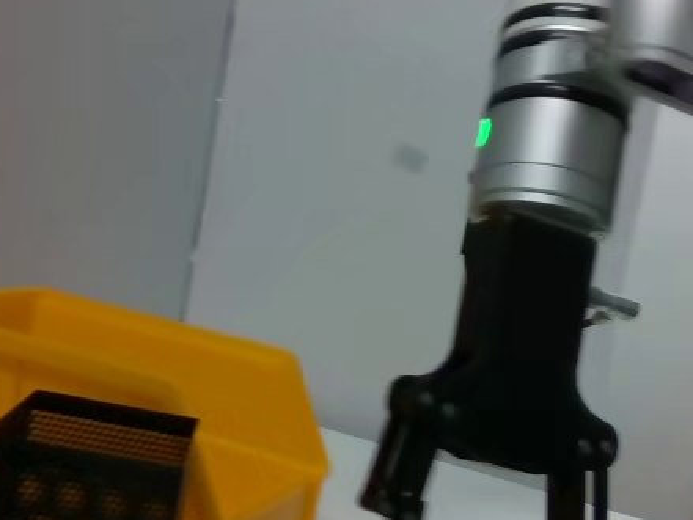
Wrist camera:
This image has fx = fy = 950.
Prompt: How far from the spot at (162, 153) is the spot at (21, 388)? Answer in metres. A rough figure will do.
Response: I'd say 0.43 m.

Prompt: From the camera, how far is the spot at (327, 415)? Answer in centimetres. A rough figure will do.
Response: About 90 cm from the camera.

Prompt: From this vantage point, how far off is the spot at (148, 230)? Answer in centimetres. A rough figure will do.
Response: 85 cm, roughly.

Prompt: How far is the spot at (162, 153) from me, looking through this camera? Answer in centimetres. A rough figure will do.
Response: Estimated at 85 cm.

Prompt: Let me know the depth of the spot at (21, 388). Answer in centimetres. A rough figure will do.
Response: Roughly 45 cm.

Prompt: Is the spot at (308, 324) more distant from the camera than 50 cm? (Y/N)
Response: Y

